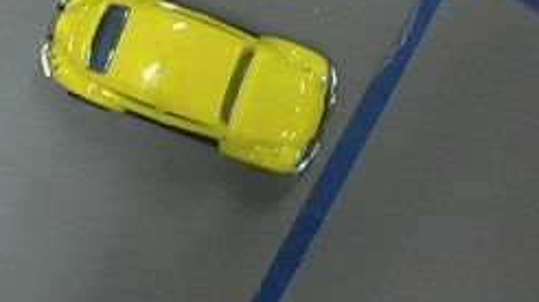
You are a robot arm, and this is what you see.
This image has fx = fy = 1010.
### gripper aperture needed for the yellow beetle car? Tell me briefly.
Something like 1.7 inches.

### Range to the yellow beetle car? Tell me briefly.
14.3 inches or so.

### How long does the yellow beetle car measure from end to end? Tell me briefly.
4.2 inches end to end.

